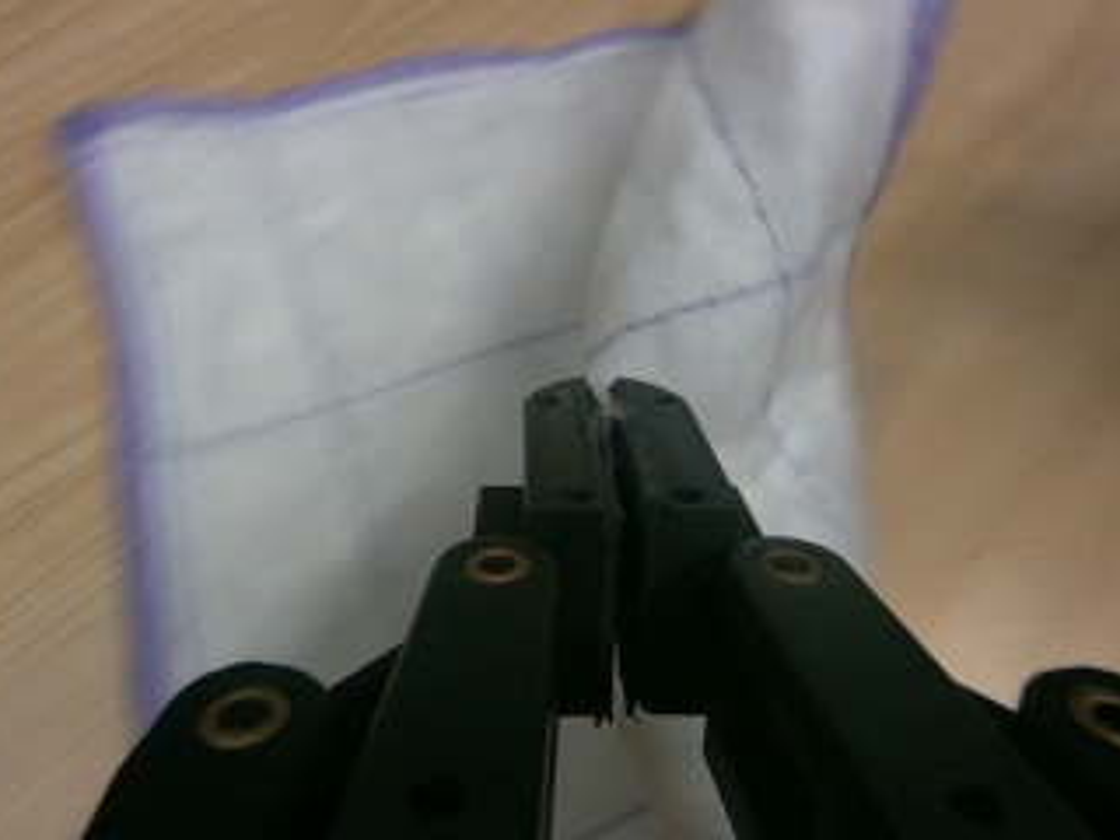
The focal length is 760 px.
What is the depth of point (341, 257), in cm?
18.7
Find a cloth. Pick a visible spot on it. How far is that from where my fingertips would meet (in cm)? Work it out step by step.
Where the fingertips would meet: at (593, 471), depth ~ 11.4 cm
Cloth: at (418, 236), depth ~ 19.0 cm
Ahead = object depth - fingertip depth = 19.0 - 11.4 = 7.6 cm
Right of the fingertips ~ -3.7 cm
Down from the fingertips ~ -5.4 cm
Straight-line distance = sqrt(ahead**2 + right**2 + down**2) = sqrt(7.6**2 + (-3.7)**2 + (-5.4)**2) = 10.0 cm
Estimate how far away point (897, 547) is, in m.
0.16
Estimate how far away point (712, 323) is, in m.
0.14
